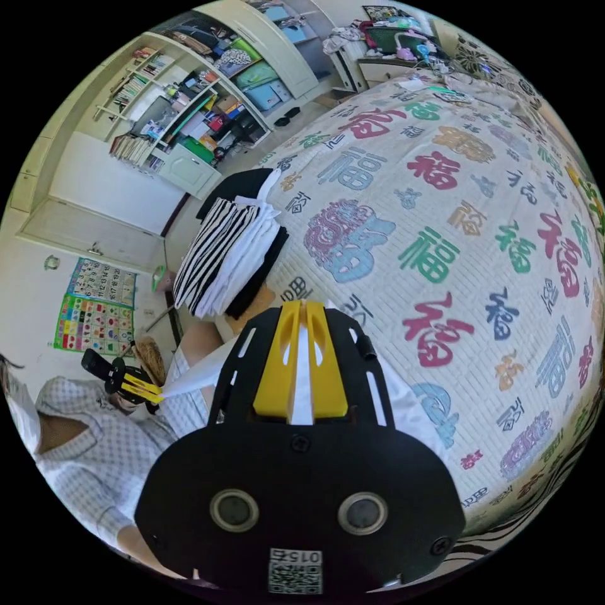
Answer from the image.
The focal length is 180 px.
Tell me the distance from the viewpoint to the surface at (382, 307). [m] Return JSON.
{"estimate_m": 0.252}
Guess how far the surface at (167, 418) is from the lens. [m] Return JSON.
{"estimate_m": 0.317}
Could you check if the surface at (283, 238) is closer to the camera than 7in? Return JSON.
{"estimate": false}
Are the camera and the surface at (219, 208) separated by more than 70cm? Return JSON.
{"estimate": false}
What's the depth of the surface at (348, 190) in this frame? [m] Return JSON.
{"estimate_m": 0.304}
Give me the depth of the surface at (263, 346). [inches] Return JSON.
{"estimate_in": 3.3}
